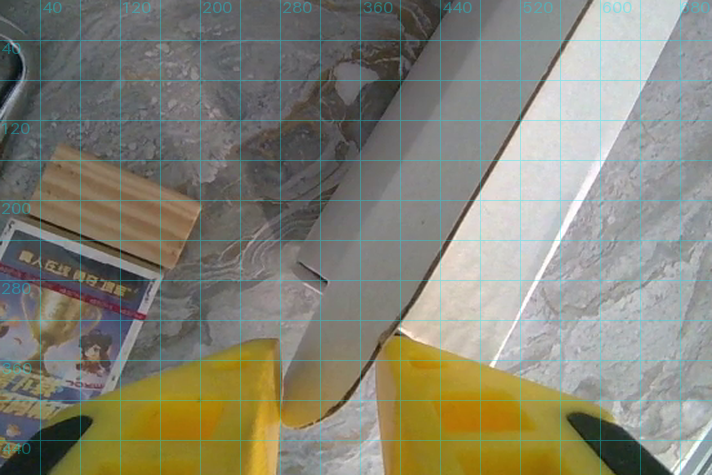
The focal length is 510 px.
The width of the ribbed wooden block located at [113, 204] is 29 millimetres.
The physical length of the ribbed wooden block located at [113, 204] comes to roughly 59 millimetres.
